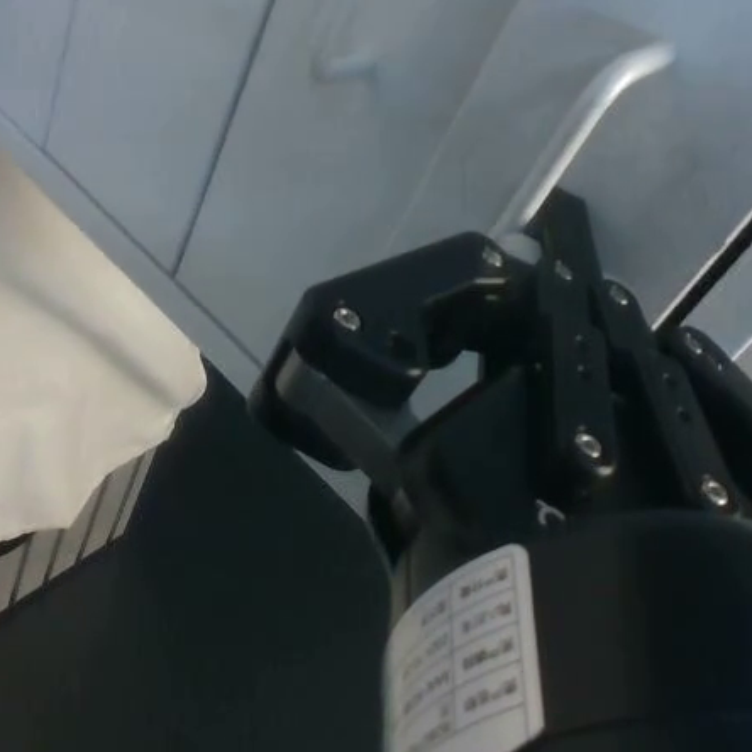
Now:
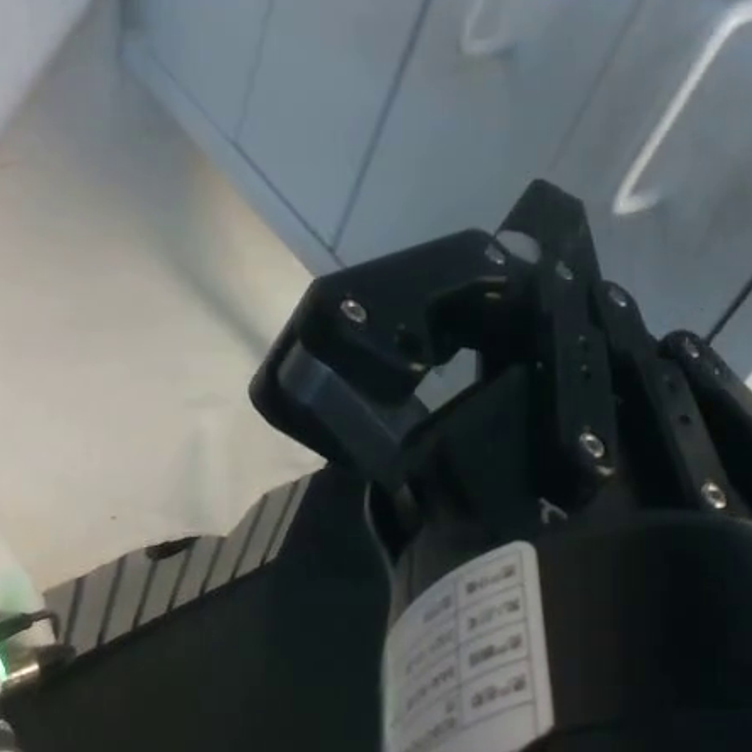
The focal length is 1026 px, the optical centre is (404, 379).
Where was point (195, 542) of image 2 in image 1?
[33, 536]
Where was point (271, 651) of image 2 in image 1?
[129, 631]
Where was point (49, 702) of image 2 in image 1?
out of view
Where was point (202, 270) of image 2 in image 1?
[13, 264]
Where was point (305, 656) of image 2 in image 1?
[165, 632]
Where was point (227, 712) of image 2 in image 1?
[87, 701]
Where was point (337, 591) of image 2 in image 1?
[194, 561]
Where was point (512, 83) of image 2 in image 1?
[375, 107]
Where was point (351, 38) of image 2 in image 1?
[176, 40]
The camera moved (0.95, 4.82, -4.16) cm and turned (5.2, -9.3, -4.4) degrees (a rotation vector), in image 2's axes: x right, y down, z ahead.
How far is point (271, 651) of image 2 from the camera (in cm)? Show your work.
Match in image 1: (129, 631)
Lens distortion: small
With the camera's turn undone = (129, 631) rotated by (-5.2, 9.3, 4.4) degrees = (275, 707)
Shift in y = 707 − 651 = 56 px
Pixels from centre = 707 − 379 = 328 px
Depth = (focal length × move down − pixels from centre × move ahead) / shift = (1026 × 4.82 − 328 × (-4.16)) / 56 = (4945.32 − (-1364.48)) / 56 = 6309.8 / 56 = 112.7 cm
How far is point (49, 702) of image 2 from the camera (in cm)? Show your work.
Match in image 1: out of view, so can't triangulate
Depth ≈ 101.4 cm
